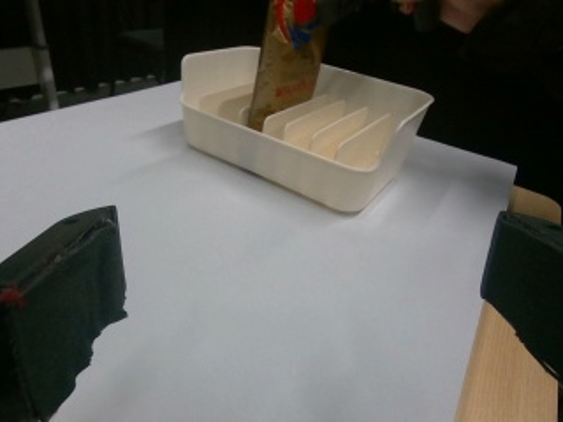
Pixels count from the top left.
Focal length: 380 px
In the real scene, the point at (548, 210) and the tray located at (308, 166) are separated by 320mm, point to point.
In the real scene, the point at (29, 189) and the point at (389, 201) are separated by 329mm, point to point.
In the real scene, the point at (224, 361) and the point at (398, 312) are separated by 122mm, point to point.
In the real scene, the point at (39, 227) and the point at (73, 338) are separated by 253mm, point to point.
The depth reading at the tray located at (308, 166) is 338mm.
